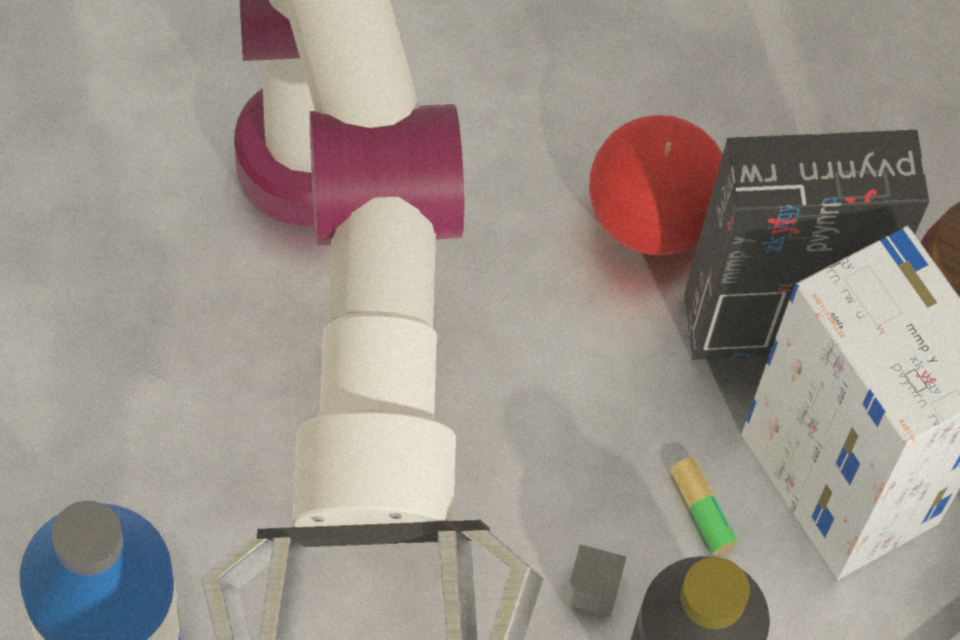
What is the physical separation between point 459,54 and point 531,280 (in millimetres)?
143

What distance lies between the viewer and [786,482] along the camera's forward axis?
136.4cm

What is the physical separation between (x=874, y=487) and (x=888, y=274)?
0.334 ft

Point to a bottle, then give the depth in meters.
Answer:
(703, 603), 1.215 meters

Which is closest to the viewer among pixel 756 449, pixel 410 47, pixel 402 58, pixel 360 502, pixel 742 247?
pixel 360 502

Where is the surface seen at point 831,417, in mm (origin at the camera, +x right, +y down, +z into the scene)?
(165, 46, 1267)

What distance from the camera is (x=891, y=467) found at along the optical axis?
4.030ft

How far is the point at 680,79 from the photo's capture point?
4.865 ft

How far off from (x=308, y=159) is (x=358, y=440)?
1.030 ft

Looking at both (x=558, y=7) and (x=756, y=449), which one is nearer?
(x=756, y=449)

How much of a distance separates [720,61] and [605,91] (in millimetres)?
68

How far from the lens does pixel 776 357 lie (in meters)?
1.296

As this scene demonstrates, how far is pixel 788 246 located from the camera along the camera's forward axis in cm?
129.6

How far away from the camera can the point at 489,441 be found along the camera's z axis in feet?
4.544

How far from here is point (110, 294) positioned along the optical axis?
1409 millimetres

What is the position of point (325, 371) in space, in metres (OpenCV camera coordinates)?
(-0.066, 0.022, 1.145)

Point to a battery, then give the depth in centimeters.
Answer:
(704, 506), 136.1 centimeters

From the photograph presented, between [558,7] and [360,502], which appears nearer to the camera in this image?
[360,502]

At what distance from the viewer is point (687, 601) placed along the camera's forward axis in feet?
3.986
